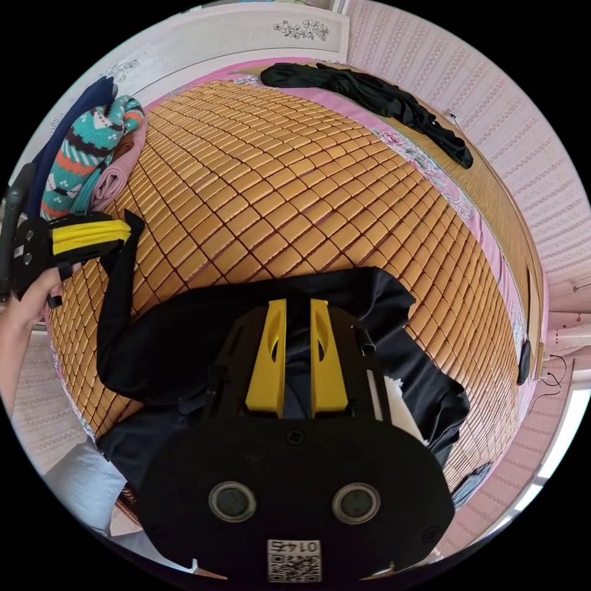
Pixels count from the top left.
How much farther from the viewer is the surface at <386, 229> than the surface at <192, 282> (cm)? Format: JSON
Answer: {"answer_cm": 2.9}
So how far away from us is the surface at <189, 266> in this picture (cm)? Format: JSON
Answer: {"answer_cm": 17.8}
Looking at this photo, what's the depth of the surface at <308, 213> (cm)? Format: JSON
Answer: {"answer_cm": 20.0}
